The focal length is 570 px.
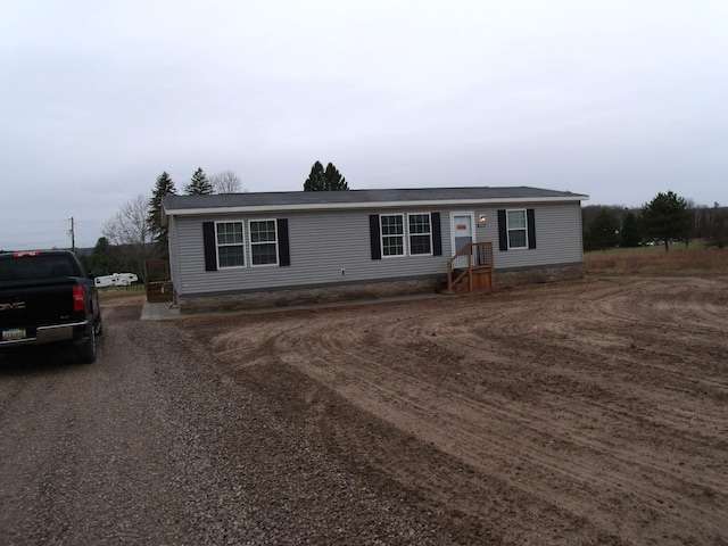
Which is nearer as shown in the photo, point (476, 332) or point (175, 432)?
point (175, 432)

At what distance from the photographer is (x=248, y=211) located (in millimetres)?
14852

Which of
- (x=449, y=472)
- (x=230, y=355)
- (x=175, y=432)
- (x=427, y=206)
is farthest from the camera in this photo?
(x=427, y=206)

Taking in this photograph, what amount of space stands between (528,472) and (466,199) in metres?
13.9

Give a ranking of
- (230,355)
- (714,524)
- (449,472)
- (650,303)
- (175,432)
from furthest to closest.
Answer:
(650,303) > (230,355) > (175,432) > (449,472) > (714,524)

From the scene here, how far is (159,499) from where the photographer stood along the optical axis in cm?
369

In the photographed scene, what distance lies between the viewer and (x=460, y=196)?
58.3 feet

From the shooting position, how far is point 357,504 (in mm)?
3500

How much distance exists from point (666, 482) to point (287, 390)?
3.94 m

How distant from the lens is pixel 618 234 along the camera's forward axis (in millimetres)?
59688

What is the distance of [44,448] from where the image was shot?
4.79 metres

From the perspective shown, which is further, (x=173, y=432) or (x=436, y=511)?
(x=173, y=432)

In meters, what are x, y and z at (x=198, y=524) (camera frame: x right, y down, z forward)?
(-0.96, 1.46, 3.34)

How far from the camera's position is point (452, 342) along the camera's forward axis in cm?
874

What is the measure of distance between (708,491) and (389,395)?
3087 mm

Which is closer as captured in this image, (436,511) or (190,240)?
(436,511)

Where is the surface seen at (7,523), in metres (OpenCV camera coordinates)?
(-2.14, 1.50, 3.45)

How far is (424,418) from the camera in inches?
202

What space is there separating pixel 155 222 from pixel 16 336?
136ft

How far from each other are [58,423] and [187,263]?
30.4 ft

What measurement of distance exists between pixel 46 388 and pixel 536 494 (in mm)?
6090

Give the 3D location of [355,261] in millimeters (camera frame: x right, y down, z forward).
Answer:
(-241, -338, 16250)

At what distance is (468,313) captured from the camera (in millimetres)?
12094
